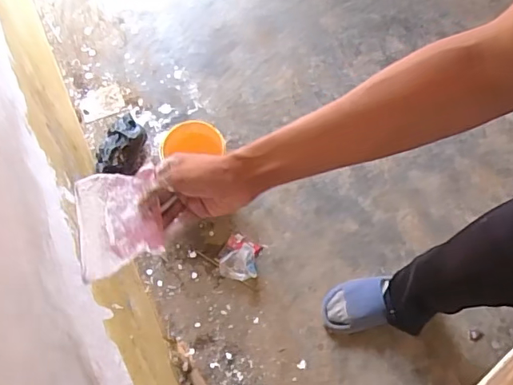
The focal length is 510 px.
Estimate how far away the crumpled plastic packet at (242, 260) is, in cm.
134.3
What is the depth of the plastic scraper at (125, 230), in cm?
57.1
